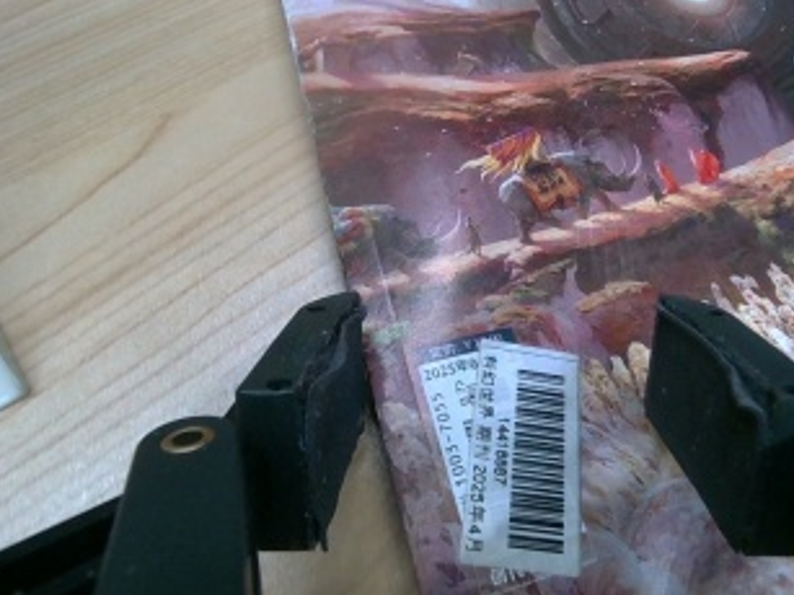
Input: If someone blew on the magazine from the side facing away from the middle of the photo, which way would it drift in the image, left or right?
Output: left
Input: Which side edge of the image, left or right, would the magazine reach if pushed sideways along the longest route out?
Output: left
